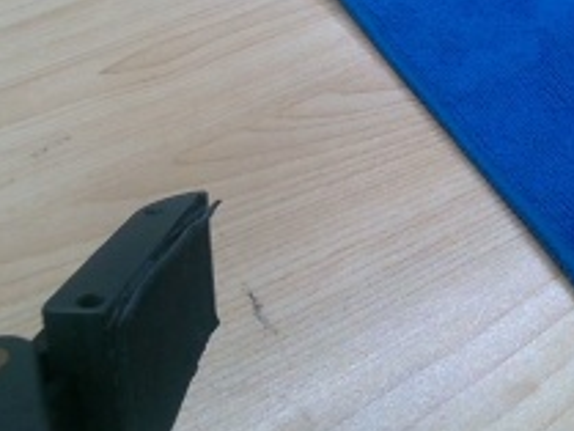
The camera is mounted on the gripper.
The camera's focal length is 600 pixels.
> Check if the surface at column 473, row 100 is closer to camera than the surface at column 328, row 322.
No.
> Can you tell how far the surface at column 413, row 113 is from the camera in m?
0.215 metres.
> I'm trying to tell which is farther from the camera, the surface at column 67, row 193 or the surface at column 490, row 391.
The surface at column 67, row 193.
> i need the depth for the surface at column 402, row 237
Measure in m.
0.189 metres.
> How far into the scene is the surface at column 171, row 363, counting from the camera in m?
0.084 metres.
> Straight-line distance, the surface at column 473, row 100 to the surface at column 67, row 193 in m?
0.147 metres.
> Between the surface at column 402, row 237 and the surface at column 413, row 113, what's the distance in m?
0.052 metres.
